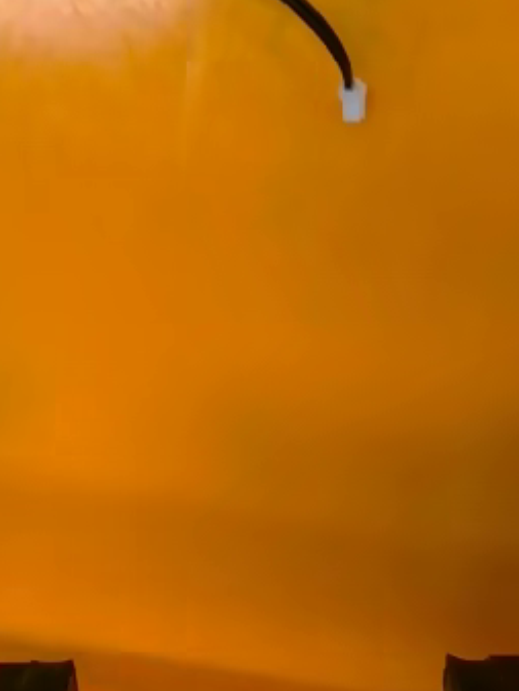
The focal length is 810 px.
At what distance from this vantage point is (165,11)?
17.4 centimetres

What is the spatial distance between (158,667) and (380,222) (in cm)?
14.3

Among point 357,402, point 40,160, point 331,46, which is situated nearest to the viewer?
point 331,46

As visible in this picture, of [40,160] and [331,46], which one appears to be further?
[40,160]

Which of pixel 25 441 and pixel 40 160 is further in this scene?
pixel 25 441

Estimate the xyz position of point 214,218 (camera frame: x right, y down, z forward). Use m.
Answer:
(-0.011, -0.030, 0.191)

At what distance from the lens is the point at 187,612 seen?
232 mm

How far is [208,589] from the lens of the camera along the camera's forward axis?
0.753 ft

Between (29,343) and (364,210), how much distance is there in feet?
0.294

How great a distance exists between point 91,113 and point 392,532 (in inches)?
5.26

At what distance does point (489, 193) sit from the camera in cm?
18.7

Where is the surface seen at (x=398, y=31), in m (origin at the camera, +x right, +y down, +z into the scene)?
(0.031, -0.069, 0.174)

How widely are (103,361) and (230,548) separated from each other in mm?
64

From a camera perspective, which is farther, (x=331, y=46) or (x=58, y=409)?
(x=58, y=409)

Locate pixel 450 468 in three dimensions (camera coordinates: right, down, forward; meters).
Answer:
(0.050, 0.032, 0.214)

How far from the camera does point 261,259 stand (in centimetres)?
19.4

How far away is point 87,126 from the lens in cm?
18.4

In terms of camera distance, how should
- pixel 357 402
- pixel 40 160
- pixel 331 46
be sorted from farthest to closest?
1. pixel 357 402
2. pixel 40 160
3. pixel 331 46

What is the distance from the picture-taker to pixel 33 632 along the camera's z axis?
236 millimetres

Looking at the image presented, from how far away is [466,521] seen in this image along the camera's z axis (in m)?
0.220

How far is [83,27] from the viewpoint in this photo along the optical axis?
6.91 inches

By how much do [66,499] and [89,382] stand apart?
0.036m

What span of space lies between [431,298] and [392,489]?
0.177 feet
